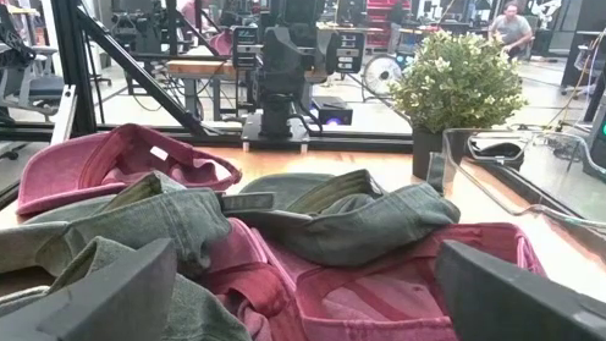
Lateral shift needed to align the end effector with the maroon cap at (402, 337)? right by 2.9 inches
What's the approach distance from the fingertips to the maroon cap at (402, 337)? 4.1 inches
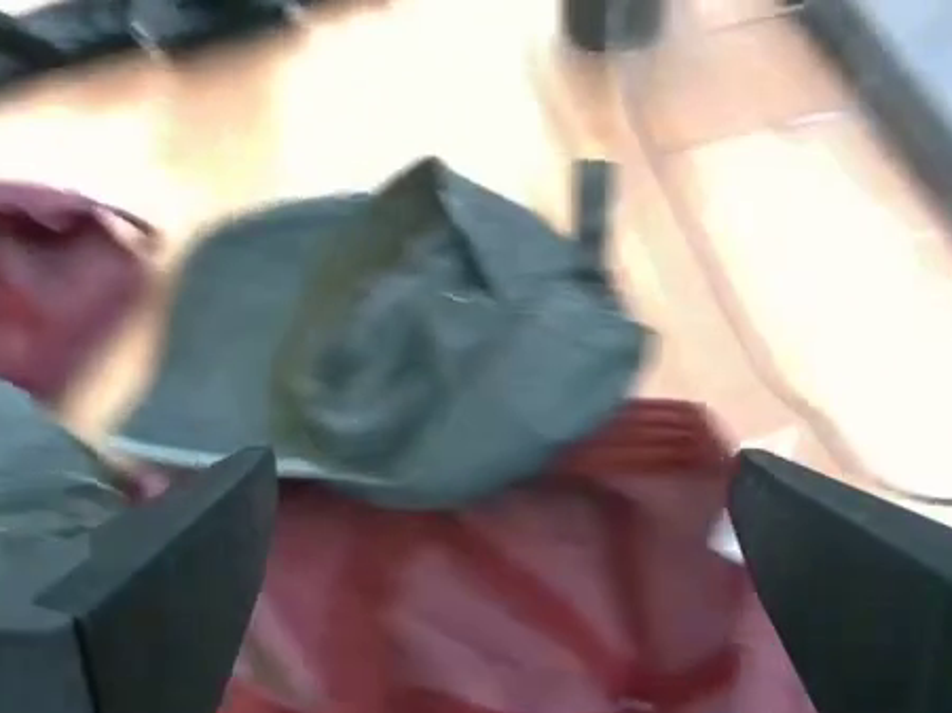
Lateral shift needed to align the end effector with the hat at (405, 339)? left by 1.0 inches
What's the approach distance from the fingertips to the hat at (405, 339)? 9.3 inches
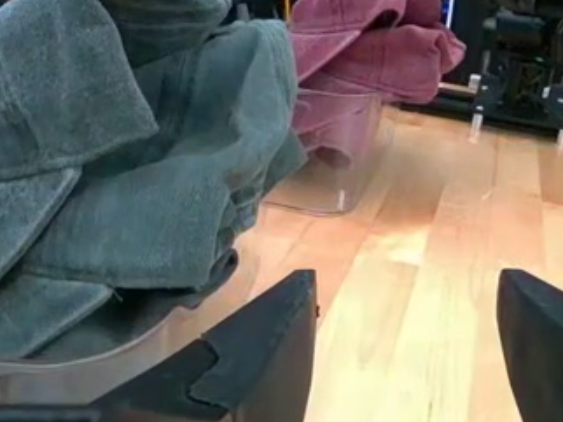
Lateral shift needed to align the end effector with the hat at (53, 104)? left by 4.4 inches
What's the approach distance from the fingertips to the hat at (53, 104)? 3.4 inches
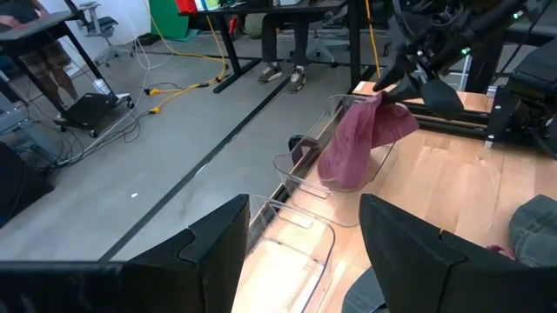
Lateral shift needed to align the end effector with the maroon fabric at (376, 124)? right by 5.8 inches
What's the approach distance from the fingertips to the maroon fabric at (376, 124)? 14.4 inches
